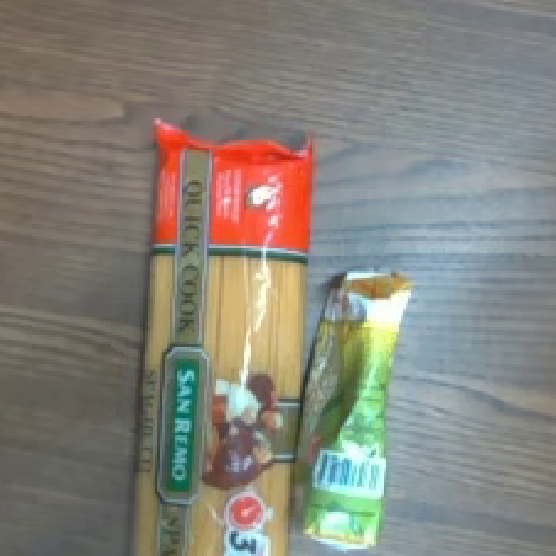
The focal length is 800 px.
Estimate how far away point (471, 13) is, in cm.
45.4
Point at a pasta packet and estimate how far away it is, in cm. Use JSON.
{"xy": [232, 222], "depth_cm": 41.0}
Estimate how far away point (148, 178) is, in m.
0.446
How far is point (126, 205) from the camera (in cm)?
44.5
